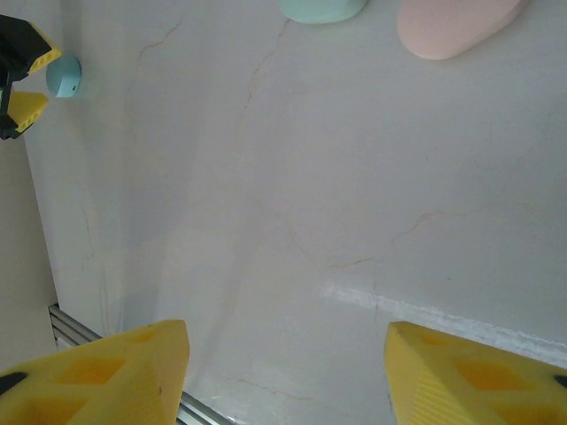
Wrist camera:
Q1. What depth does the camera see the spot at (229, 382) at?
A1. 14.9 in

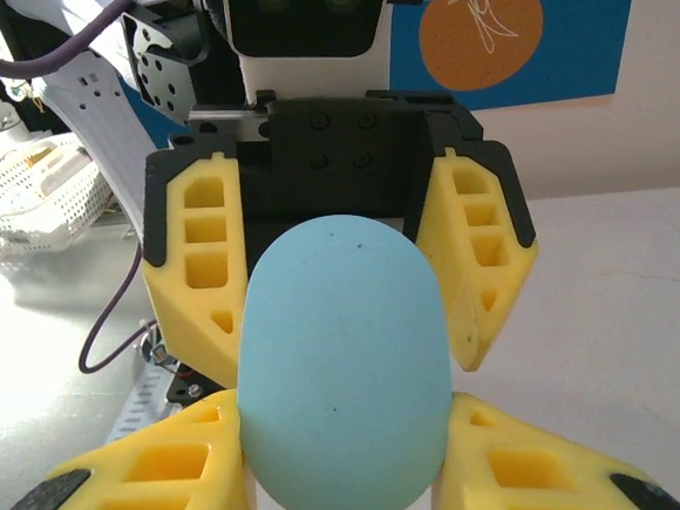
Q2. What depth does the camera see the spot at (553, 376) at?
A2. 17.5 in

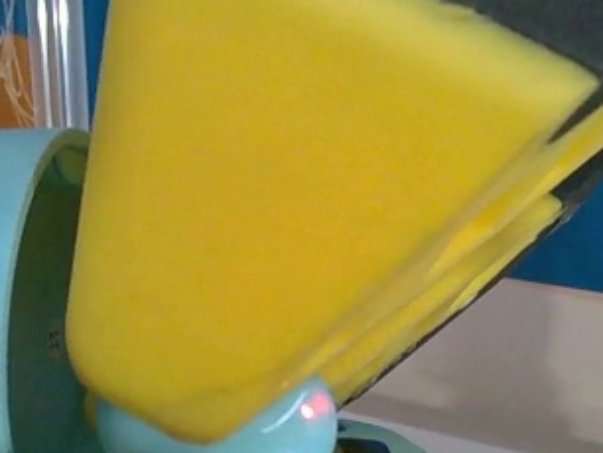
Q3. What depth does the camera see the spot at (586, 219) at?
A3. 26.0 in

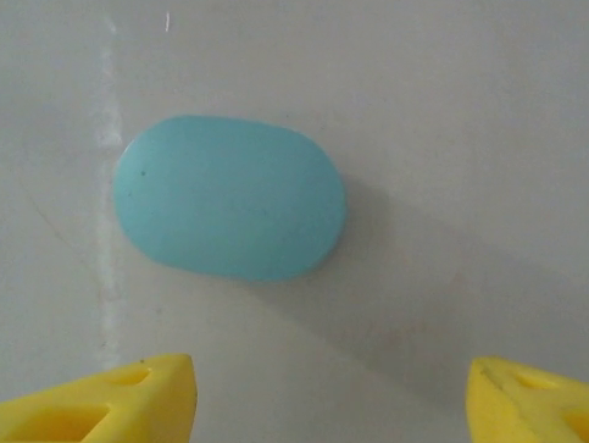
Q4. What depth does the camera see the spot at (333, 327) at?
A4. 5.6 in

